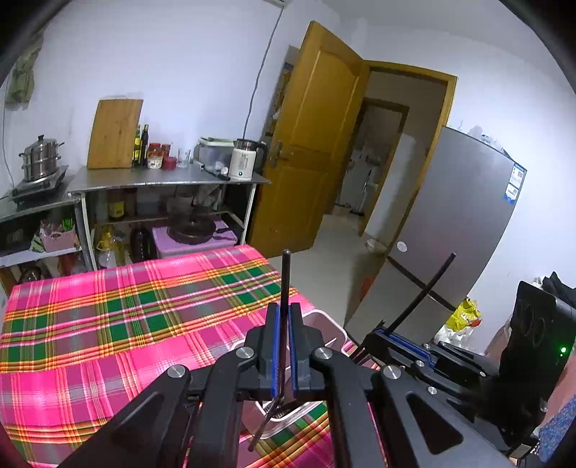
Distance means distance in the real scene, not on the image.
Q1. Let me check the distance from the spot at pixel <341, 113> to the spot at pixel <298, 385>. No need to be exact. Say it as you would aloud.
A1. one hundred ninety-three centimetres

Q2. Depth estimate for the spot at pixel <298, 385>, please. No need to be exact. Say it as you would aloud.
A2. seven centimetres

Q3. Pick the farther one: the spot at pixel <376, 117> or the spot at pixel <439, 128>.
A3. the spot at pixel <376, 117>

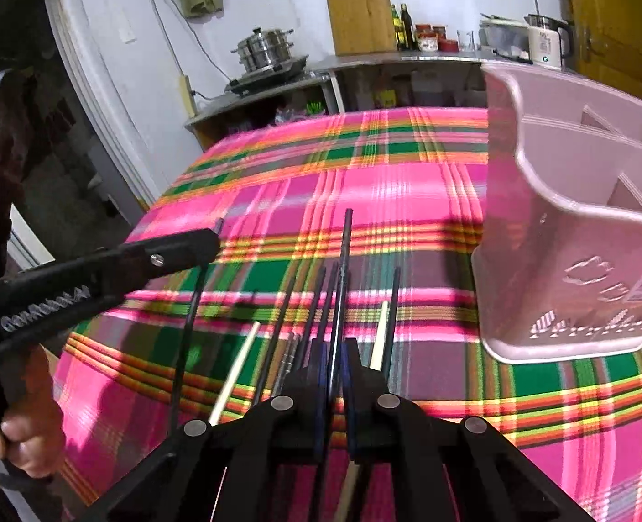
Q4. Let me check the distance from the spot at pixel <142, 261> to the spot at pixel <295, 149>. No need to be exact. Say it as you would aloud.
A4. thirty-five centimetres

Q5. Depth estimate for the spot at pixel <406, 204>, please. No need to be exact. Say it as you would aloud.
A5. twenty-five centimetres

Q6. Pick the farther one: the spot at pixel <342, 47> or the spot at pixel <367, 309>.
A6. the spot at pixel <342, 47>

